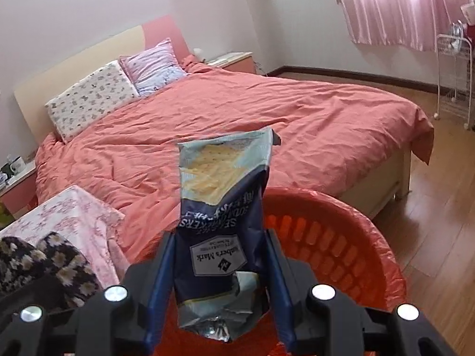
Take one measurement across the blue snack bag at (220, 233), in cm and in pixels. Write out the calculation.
Physical span ≈ 3.7 cm
Opposite edges: (174, 231), (263, 236)
Apparent span = √((263 - 174)² + (236 - 231)²) = 89 px
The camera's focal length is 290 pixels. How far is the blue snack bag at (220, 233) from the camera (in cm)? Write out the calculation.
Depth = focal length × physical span / apparent span = 290 × 3.7 / 89 = 12.1 cm
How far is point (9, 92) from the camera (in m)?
1.799
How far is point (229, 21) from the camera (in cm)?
260.5
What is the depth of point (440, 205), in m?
0.993
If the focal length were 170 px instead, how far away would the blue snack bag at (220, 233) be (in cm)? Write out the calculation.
Depth = focal length × physical span / apparent span = 170 × 3.7 / 89 = 7.1 cm
